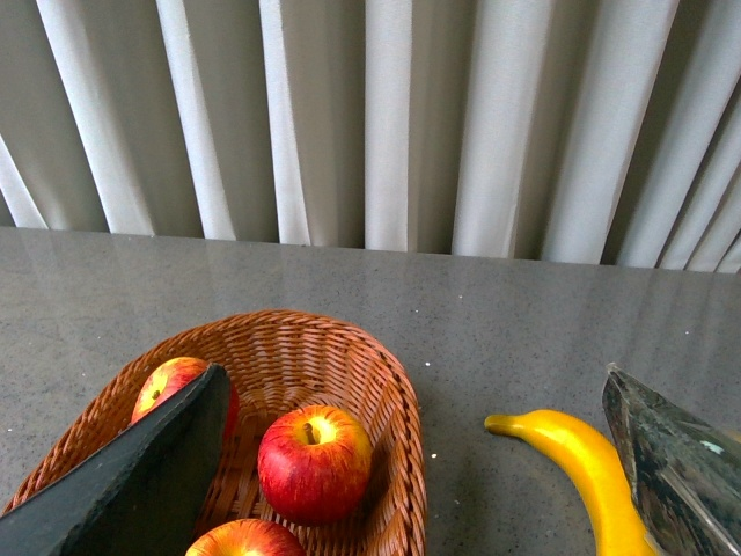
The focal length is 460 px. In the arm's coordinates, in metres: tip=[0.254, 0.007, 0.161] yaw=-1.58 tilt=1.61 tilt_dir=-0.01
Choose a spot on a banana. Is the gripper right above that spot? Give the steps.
Banana: at (585, 476)
Where the gripper would land: below the image
Gap right in the image: about 0.155 m
Gap up in the image: about 0.148 m
Image right, in the arm's axes = (cos(yaw), sin(yaw)) = (cos(-1.58), sin(-1.58)) = (-0.009, -1.000)
Image up, in the arm's axes = (-sin(yaw), cos(yaw)) = (1.000, -0.009)
Move = gap right * image right + gap up * image up = 0.155 * (-0.009, -1.000) + 0.148 * (1.000, -0.009) = (0.147, -0.156) m
New position = tip + move = (0.254, 0.007) + (0.147, -0.156) = (0.401, -0.149) m
Length of the move = sqrt(0.147^2 + (-0.156)^2) = 0.214 m
Lined up (within 0.02 m)? 0.214 >= 0.02, so no
